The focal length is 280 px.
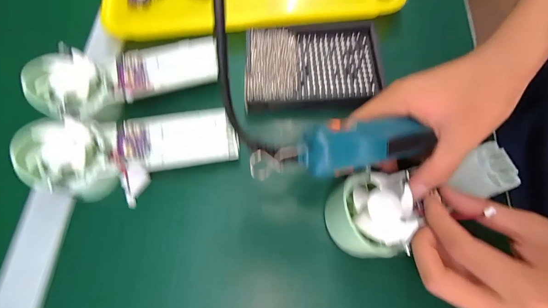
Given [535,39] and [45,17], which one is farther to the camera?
[45,17]

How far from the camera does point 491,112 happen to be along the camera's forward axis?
20.7 cm

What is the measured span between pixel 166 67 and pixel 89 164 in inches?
4.64

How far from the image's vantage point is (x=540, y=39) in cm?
22.1

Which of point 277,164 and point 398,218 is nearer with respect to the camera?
point 277,164

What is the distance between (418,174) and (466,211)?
0.145ft

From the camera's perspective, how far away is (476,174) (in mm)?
270

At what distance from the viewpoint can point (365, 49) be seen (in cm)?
30.1

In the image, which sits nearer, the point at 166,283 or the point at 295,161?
the point at 295,161

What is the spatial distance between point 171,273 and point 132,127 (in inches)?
10.62

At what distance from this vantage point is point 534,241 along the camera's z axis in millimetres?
191

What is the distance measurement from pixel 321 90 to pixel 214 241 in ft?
1.056

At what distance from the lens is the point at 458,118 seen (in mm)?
211

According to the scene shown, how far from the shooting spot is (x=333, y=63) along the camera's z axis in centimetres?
29.7

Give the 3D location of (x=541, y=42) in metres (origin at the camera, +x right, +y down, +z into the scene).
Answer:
(0.206, -0.086, 0.219)

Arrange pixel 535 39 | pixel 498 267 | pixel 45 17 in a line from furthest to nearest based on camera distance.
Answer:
pixel 45 17
pixel 535 39
pixel 498 267

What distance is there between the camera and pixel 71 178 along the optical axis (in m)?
0.235

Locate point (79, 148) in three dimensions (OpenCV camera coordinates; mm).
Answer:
(-164, -4, 237)

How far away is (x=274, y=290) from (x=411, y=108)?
345mm

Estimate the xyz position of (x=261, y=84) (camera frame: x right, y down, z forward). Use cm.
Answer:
(-1.3, -6.9, 28.1)

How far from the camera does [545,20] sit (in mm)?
229

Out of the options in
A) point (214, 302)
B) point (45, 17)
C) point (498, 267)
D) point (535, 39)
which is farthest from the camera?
point (45, 17)

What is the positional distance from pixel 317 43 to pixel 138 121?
0.197 metres
